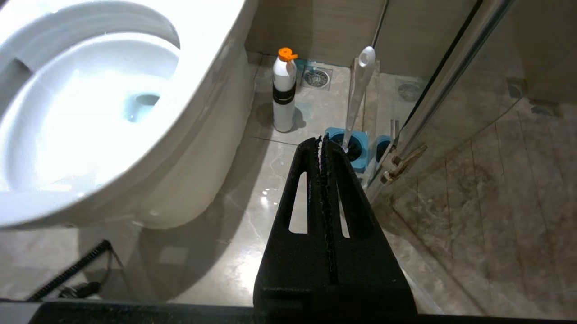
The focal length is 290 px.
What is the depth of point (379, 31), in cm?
84.5
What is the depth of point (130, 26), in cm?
54.9
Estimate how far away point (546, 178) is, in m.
0.823
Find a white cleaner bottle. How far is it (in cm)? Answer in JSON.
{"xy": [285, 66], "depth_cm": 67.9}
